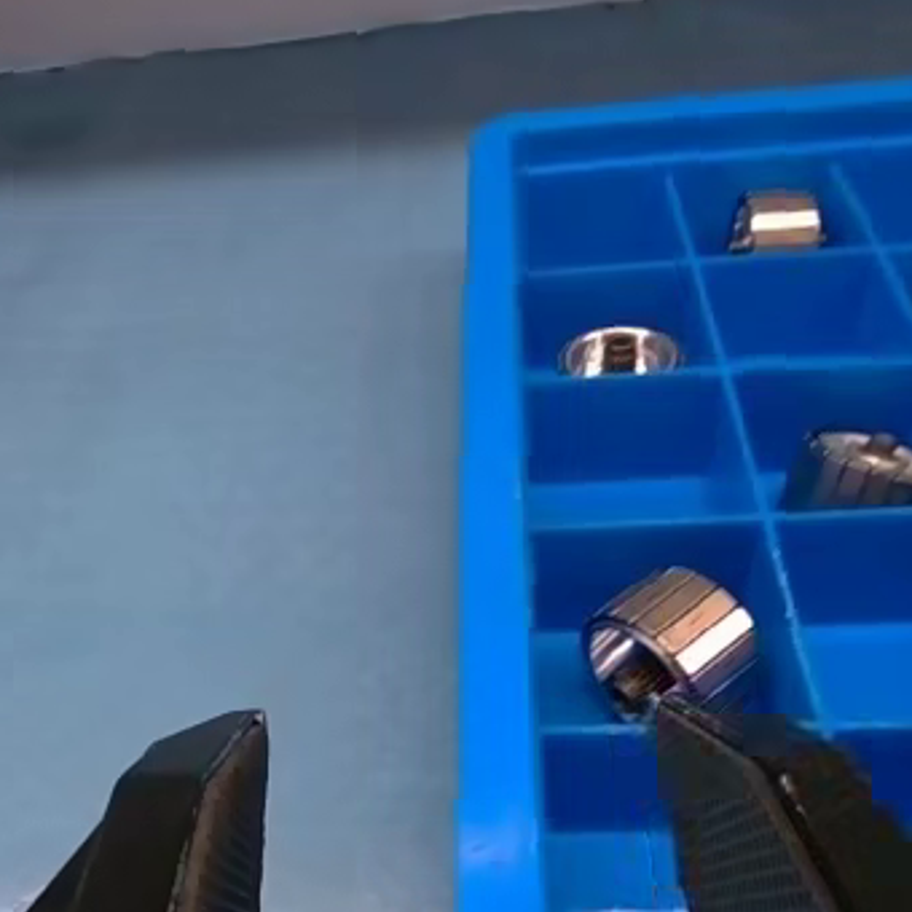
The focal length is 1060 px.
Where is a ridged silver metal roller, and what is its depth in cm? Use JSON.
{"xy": [674, 637], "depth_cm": 22.5}
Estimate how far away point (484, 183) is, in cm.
34.8
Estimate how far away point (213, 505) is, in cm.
34.0
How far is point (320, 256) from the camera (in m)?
0.440
